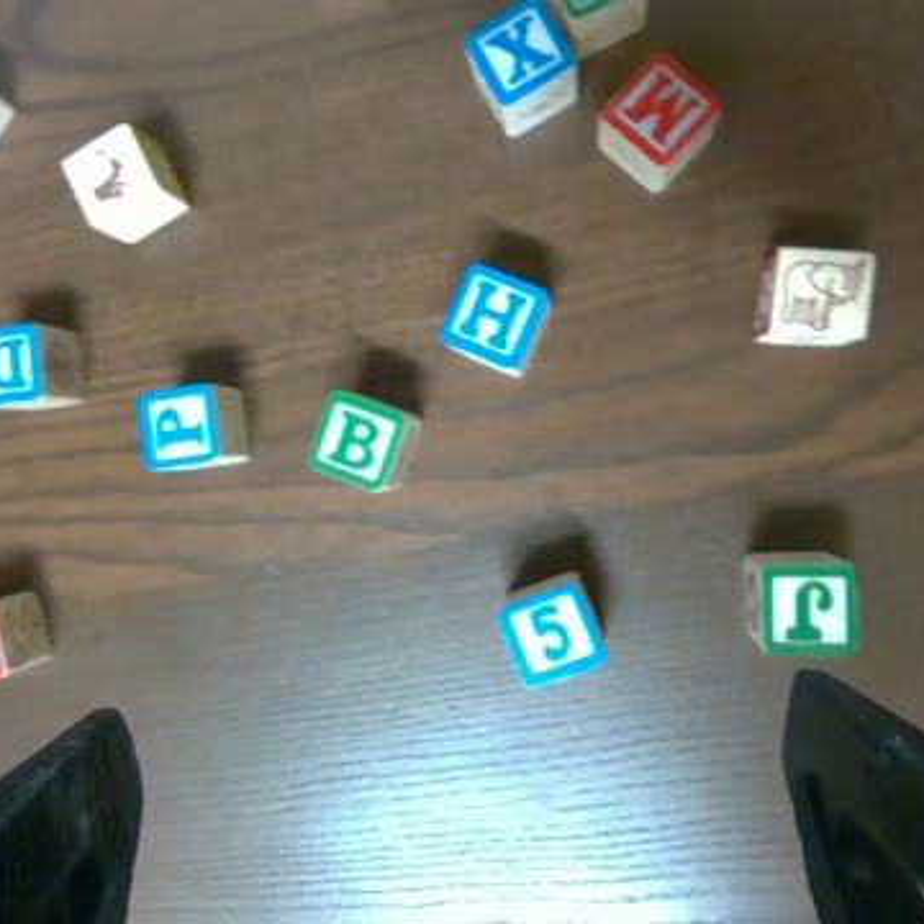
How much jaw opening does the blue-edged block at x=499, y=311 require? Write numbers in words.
Three centimetres

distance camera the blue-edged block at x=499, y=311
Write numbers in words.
Twenty-nine centimetres

